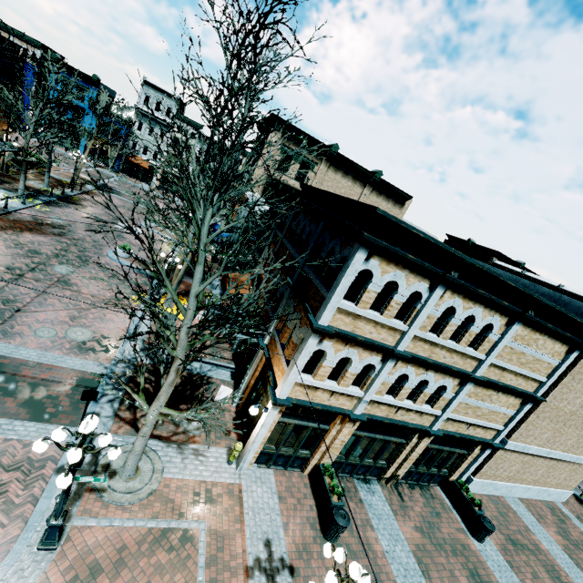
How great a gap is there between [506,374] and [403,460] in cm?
548

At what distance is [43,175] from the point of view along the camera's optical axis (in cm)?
2898

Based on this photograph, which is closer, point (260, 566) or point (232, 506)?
point (260, 566)

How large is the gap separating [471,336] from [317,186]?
20653 millimetres

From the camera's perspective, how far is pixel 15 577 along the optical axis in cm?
595

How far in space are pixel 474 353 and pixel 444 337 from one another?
64.3 inches

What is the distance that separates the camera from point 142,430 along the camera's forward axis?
800 cm

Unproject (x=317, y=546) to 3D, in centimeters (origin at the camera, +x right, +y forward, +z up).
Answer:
(81, 914, -798)

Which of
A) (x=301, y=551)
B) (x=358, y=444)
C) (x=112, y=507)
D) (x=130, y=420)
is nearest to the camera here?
(x=112, y=507)

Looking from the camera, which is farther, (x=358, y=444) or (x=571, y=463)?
(x=571, y=463)

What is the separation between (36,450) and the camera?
17.9ft

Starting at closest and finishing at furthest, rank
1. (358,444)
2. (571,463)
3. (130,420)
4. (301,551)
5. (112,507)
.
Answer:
(112,507), (301,551), (130,420), (358,444), (571,463)

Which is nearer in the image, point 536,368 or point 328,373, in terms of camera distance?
point 328,373

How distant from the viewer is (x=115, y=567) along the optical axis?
6711 mm

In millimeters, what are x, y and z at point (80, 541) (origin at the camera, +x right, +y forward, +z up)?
(-4951, 6844, -5871)

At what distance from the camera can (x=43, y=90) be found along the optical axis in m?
42.8

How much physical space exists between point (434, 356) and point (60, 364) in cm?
1371

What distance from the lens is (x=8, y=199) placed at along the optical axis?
818 inches

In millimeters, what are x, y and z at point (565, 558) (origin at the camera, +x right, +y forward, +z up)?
(12736, 13562, -12439)

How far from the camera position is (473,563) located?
36.6 feet

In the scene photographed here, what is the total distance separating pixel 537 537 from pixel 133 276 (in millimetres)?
26275

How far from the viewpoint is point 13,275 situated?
14.2 meters

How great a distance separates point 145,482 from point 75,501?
1.67 m
